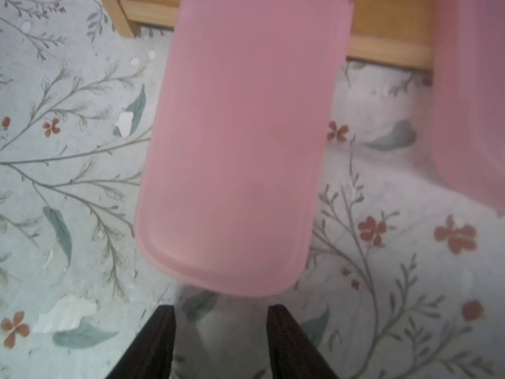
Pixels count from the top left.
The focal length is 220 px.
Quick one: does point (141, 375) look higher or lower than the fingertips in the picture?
lower
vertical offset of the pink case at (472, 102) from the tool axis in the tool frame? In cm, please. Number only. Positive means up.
7.9
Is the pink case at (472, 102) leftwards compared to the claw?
no
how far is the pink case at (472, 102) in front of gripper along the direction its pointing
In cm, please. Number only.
2.7
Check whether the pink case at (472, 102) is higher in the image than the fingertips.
yes
